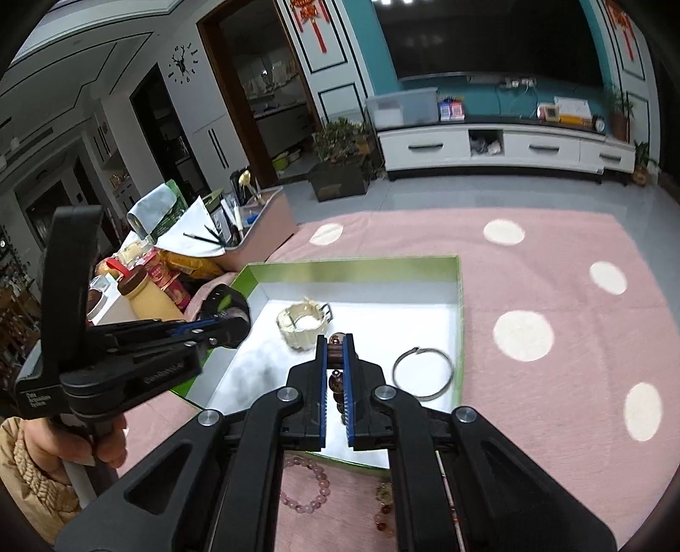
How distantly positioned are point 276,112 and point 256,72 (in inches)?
46.68

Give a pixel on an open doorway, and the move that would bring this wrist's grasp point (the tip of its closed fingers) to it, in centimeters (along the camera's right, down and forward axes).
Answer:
(264, 98), offset (-111.0, -277.2, 310.6)

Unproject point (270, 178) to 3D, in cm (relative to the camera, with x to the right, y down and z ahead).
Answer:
(-72.7, -106.8, 267.2)

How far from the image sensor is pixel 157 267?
410mm

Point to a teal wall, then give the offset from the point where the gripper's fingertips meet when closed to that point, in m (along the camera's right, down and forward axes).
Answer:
(488, 91), offset (1.069, -1.338, 1.132)

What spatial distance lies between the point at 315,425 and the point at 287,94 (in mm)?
4313

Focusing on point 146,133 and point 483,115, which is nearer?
point 483,115

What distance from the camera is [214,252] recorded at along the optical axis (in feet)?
1.42

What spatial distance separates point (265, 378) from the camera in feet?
0.93

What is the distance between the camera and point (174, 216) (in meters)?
0.57

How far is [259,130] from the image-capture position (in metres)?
2.42

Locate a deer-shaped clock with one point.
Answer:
(183, 65)

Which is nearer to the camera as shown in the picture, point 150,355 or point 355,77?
point 150,355

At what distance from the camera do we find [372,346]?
280 millimetres

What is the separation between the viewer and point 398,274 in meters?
0.28

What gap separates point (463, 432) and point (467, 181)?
1.76 meters

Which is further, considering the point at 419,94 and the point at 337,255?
the point at 419,94

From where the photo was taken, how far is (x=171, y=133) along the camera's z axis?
2.97 m

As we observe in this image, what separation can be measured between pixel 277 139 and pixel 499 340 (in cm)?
335.0

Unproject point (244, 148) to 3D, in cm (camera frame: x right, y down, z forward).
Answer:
(-93.1, -129.4, 231.8)
